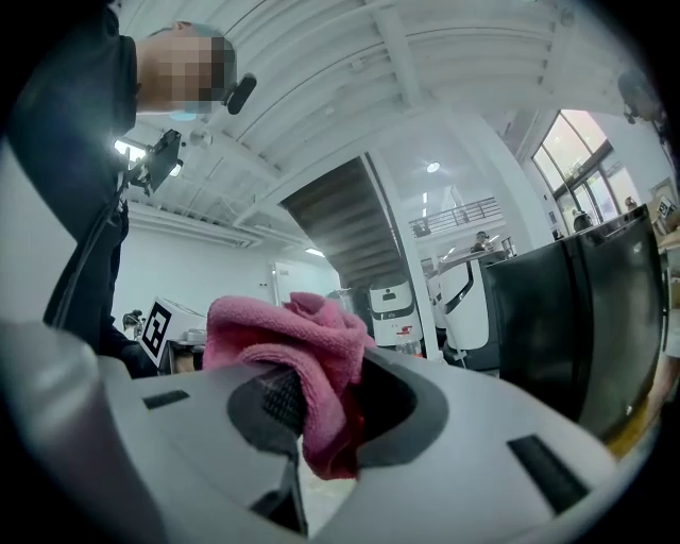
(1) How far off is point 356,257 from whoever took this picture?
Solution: Roughly 2.90 metres from the viewpoint.
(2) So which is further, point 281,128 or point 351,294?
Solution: It would be point 351,294.
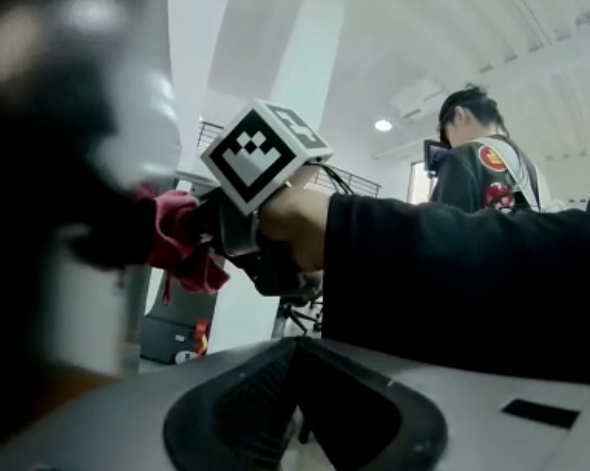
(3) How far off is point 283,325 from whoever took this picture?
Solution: Roughly 2.28 metres from the viewpoint.
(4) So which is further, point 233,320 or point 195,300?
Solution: It would be point 195,300.
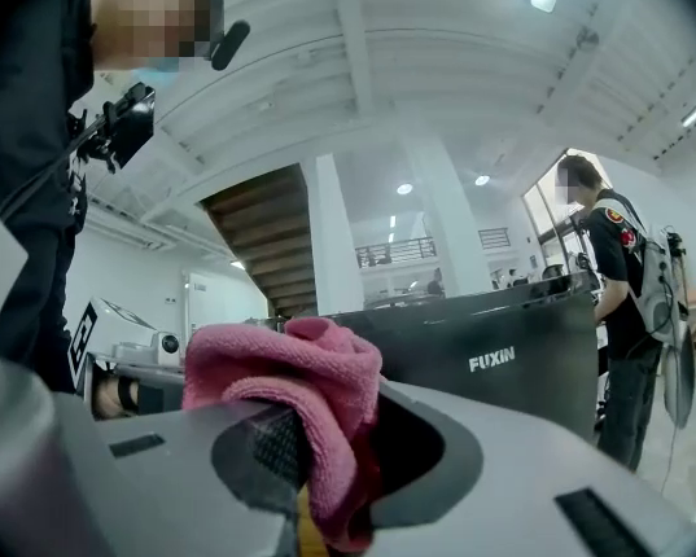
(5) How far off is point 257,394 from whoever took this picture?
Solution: Roughly 0.07 metres from the viewpoint.
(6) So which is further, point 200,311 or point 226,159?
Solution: It would be point 200,311.
